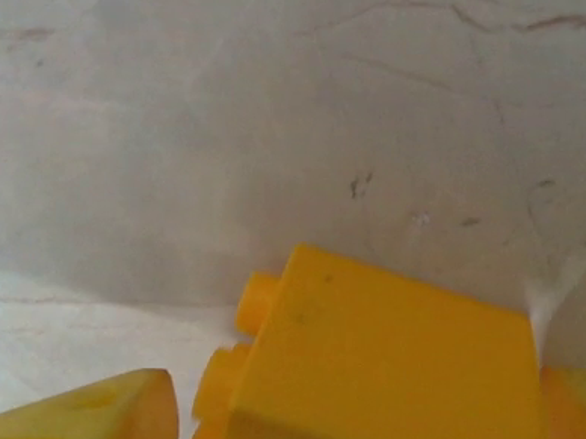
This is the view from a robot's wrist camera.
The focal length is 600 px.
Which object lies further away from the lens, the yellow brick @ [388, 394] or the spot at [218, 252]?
The spot at [218, 252] lies farther out.
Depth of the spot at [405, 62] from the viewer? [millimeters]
The depth is 73 mm.
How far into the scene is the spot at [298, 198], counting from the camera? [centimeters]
Around 8.9 cm.
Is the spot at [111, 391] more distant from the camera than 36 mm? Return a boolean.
True
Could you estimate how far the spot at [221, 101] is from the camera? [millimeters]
Roughly 83 mm.
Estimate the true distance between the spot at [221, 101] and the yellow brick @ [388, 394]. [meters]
I get 0.045 m.
